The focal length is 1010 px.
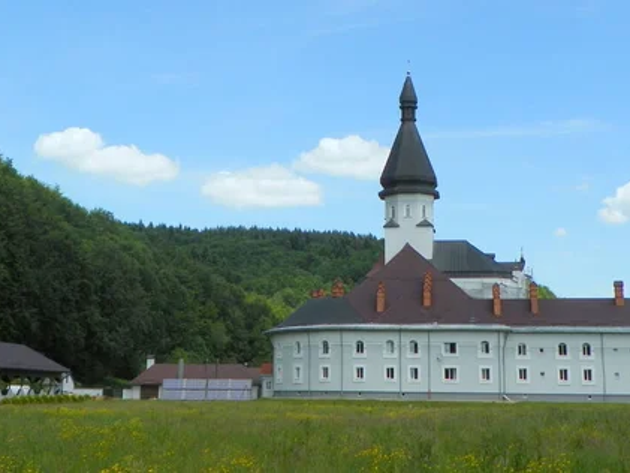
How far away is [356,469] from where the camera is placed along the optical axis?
1783cm

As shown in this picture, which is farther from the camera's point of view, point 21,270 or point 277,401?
point 21,270

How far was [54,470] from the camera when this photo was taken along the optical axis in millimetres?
16944

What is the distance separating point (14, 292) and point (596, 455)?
62860 mm

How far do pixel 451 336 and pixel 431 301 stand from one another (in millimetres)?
3030

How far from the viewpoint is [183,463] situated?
18432 mm

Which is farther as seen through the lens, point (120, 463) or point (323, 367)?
point (323, 367)

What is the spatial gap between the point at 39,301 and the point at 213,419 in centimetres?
5287

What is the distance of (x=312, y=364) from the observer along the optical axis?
240 ft

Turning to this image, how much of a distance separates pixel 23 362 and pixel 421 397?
1268 inches

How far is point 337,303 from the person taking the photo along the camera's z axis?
242 ft

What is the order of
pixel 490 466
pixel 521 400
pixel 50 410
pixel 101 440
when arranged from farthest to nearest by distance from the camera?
pixel 521 400, pixel 50 410, pixel 101 440, pixel 490 466

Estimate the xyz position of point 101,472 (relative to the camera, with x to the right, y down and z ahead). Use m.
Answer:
(-3.51, 3.86, 16.62)

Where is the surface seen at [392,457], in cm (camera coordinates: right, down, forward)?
(146, 413, 1900)

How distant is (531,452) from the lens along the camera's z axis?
801 inches

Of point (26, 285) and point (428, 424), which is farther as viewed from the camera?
point (26, 285)

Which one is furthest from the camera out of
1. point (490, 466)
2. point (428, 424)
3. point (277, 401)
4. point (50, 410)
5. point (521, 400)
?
point (521, 400)

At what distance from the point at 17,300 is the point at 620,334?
4432cm

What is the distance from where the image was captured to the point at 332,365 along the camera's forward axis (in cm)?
7263

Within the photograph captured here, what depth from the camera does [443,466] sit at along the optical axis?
17.7 m

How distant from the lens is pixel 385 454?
1988cm

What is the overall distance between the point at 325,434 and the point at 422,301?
4979cm

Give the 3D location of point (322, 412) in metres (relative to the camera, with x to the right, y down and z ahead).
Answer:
(0.31, 7.24, 41.78)
